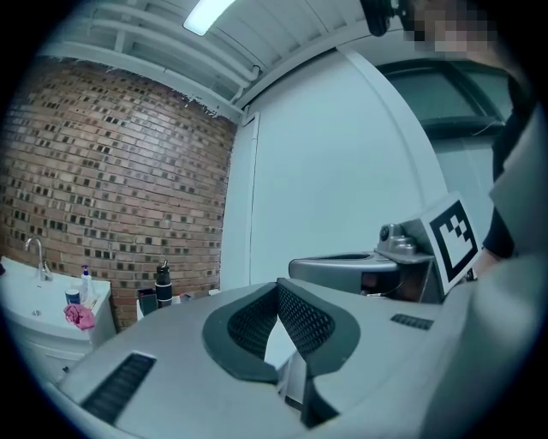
Ranking pixel (349, 232) and pixel (271, 145) by depth, the farther comes out as pixel (271, 145).
Measured from the camera, pixel (167, 208) is 78.4 centimetres away.
The range from the camera to pixel (274, 228) is 74.7 centimetres.
From the look of it, pixel (253, 296) is 8.2 centimetres from the camera.
Comparing pixel (207, 198) and pixel (384, 203), the more distant object is pixel (207, 198).
The straight-line distance between pixel (271, 145) and pixel (167, 208) is 90.3 centimetres.
The real-world distance between pixel (349, 232) and pixel (253, 296) is approximately 52.4 centimetres.
